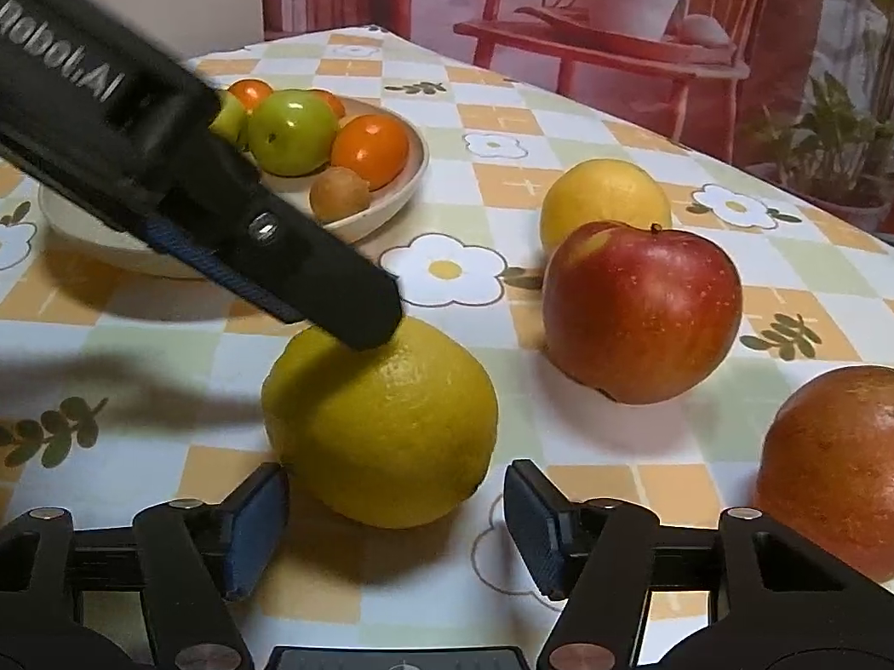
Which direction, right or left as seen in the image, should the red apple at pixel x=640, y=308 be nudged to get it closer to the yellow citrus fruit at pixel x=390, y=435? left
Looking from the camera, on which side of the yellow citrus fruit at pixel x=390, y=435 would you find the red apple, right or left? right
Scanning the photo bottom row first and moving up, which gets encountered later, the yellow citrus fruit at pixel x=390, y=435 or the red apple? the red apple
